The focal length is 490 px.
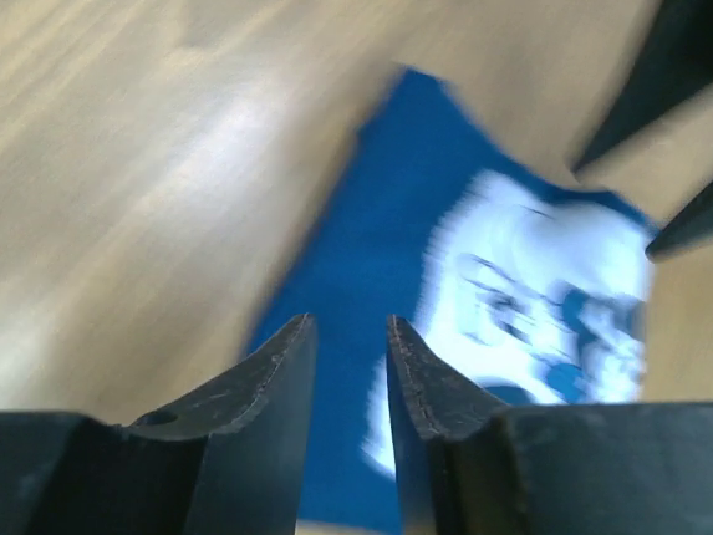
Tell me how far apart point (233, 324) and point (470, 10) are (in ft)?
0.754

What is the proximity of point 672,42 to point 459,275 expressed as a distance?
13.2 cm

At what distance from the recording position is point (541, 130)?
1.023 ft

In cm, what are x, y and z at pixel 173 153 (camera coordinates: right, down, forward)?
(-7.7, -4.8, 20.6)

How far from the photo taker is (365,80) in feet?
0.826

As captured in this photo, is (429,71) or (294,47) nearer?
(294,47)

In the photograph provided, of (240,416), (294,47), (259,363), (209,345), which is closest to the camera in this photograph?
(240,416)

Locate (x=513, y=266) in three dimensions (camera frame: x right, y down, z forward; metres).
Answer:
(0.084, 0.000, 0.258)

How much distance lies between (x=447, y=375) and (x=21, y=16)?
0.667ft

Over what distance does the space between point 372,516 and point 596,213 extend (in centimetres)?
20.6

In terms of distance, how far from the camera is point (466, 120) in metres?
0.264

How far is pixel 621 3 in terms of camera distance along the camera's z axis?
362 mm

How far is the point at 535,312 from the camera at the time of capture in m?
0.256

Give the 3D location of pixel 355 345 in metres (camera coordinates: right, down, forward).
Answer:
(0.000, 0.036, 0.228)

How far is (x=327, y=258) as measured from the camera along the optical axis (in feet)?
0.763

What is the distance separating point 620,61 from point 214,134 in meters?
0.310

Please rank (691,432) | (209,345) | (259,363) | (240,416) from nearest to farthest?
(691,432)
(240,416)
(259,363)
(209,345)

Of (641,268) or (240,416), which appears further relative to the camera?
(641,268)

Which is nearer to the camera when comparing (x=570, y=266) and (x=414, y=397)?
(x=414, y=397)

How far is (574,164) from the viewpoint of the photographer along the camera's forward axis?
224 mm

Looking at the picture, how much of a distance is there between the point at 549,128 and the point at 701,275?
0.665ft

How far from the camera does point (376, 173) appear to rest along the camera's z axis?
0.243 metres

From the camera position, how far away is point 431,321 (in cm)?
23.9
